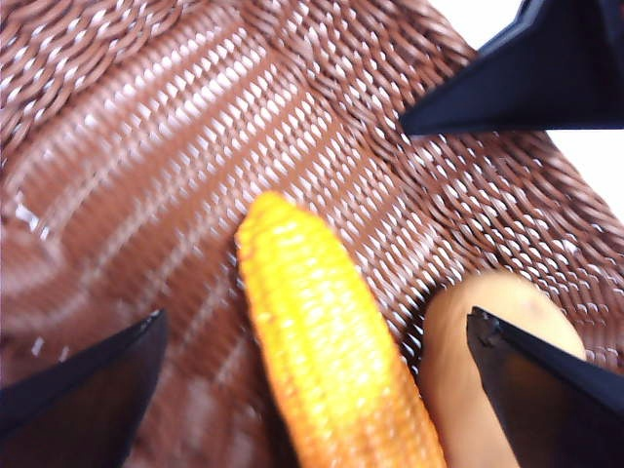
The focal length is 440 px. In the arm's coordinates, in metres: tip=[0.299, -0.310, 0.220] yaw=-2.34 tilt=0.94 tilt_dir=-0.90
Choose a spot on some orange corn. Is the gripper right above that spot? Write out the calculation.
Orange corn: pixel (327, 350)
Going straight down, the gripper lands at: (307, 348)
Gap right in the picture ~ 0.007 m
Gap up in the picture ~ 0.000 m
Picture right, in the arm's axes = (cos(yaw), sin(yaw)) = (cos(-2.34), sin(-2.34)) = (-0.696, -0.718)
Picture up, in the arm's axes = (-sin(yaw), cos(yaw)) = (0.718, -0.696)
Move = gap right * picture right + gap up * picture up = 0.007 * (-0.696, -0.718) + 0.000 * (0.718, -0.696) = (-0.005, -0.005) m
Target = tip + move = (0.299, -0.310) + (-0.005, -0.005) = (0.294, -0.315) m
Distance to move = sqrt((-0.005)**2 + (-0.005)**2) = 0.007 m
Lined up (within 0.02 m)? 0.007 < 0.02, so yes
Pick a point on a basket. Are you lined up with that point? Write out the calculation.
Basket: pixel (194, 146)
Going straight down, the gripper lands at: (307, 348)
Gap right in the picture ~ -0.051 m
Gap up in the picture ~ 0.090 m
Picture right, in the arm's axes = (cos(yaw), sin(yaw)) = (cos(-2.34), sin(-2.34)) = (-0.696, -0.718)
Picture up, in the arm's axes = (-sin(yaw), cos(yaw)) = (0.718, -0.696)
Move = gap right * picture right + gap up * picture up = -0.051 * (-0.696, -0.718) + 0.090 * (0.718, -0.696) = (0.100, -0.026) m
Target = tip + move = (0.299, -0.310) + (0.100, -0.026) = (0.399, -0.336) m
Distance to move = sqrt(0.100**2 + (-0.026)**2) = 0.103 m
Lined up (within 0.02 m)? 0.103 >= 0.02, so no
